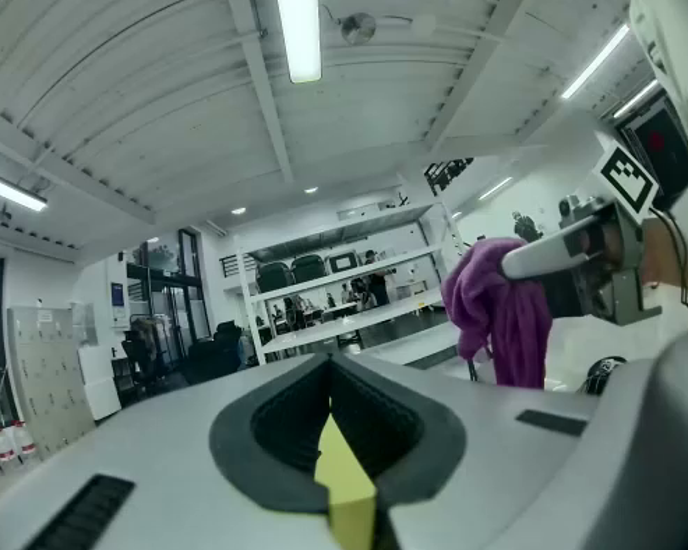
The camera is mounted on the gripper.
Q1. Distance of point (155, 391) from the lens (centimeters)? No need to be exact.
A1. I'd say 283 centimeters.

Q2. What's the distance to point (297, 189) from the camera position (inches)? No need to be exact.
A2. It's about 96 inches away.

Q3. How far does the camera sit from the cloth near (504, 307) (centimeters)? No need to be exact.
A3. Depth: 17 centimeters.

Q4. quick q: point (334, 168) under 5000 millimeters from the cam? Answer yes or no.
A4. Yes

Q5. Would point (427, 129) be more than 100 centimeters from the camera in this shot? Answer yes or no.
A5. Yes

